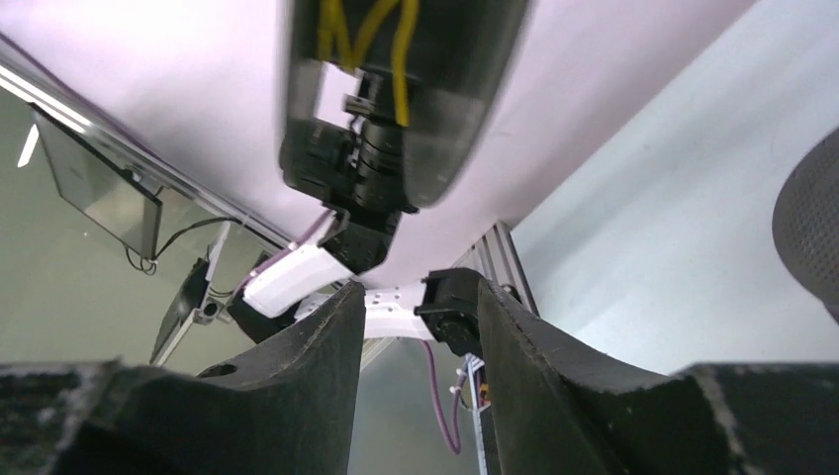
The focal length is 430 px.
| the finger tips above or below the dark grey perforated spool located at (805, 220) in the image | below |
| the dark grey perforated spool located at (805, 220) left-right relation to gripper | right |
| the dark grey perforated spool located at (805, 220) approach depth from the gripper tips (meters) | 0.113 |
